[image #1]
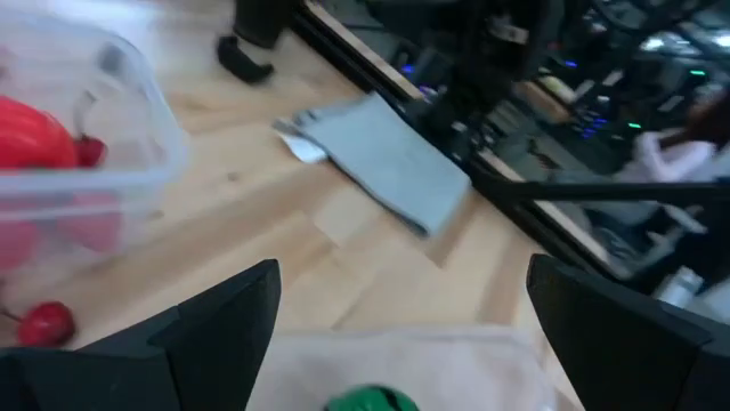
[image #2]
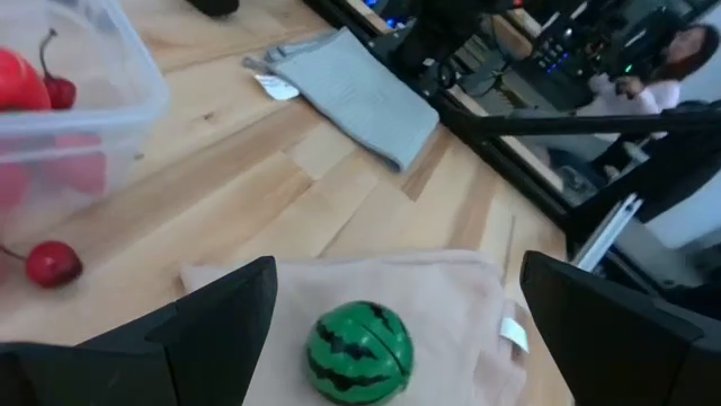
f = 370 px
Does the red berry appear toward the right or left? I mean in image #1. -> left
